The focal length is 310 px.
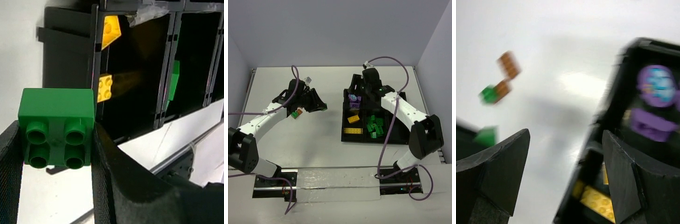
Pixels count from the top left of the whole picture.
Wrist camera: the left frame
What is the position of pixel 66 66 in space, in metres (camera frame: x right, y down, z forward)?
(-0.041, -0.041, 0.282)

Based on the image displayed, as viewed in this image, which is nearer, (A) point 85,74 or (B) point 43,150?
(B) point 43,150

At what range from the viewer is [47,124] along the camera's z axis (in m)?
0.12

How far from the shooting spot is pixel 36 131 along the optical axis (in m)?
0.13

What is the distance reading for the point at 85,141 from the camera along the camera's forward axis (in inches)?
5.21

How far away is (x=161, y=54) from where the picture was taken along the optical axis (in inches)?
13.26

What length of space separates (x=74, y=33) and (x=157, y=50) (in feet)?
0.36

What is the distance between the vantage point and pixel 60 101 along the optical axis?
130 millimetres

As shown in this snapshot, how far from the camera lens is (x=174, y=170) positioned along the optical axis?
61.4 centimetres

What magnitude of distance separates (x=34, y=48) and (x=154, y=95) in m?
0.14

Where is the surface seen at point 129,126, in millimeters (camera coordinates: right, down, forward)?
(20, 17, 391)

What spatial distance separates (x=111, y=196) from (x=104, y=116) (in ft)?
1.10

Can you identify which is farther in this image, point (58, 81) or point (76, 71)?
point (58, 81)

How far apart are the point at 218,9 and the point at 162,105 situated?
13.4cm

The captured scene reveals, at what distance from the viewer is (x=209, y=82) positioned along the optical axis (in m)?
0.45

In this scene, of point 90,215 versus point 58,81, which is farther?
point 90,215

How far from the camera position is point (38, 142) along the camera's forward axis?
12.5 centimetres
